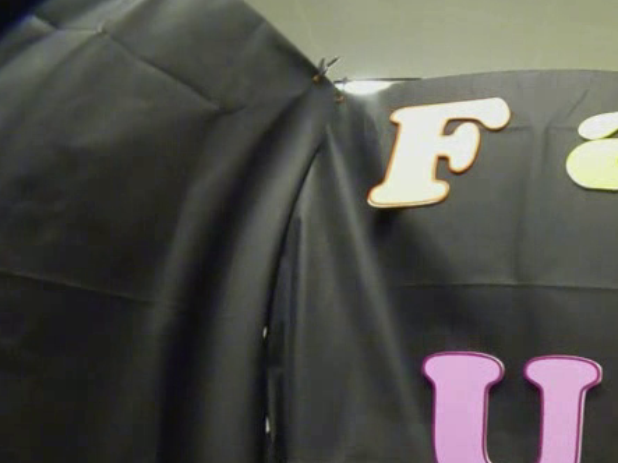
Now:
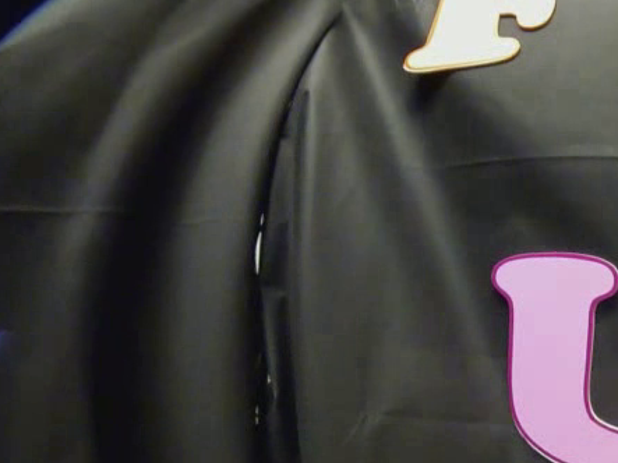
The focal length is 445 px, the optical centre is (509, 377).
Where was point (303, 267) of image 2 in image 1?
[296, 355]
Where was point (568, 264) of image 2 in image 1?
[470, 360]
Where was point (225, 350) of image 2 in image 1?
[242, 407]
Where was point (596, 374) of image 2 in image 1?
[489, 434]
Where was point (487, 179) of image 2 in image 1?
[421, 298]
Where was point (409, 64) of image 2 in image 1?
[371, 199]
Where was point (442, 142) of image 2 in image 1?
[392, 266]
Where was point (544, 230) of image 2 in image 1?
[456, 334]
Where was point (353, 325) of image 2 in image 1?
[329, 396]
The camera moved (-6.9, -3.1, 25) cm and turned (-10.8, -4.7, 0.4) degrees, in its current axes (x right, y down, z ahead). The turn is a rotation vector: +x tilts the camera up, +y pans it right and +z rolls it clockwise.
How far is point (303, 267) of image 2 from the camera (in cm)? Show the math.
Match in image 1: (296, 355)
Lens distortion: too large to triangulate
Estimated depth ≈ 49.3 cm
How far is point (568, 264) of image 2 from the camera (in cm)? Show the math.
Match in image 1: (470, 360)
Lens distortion: too large to triangulate
Estimated depth ≈ 47.0 cm
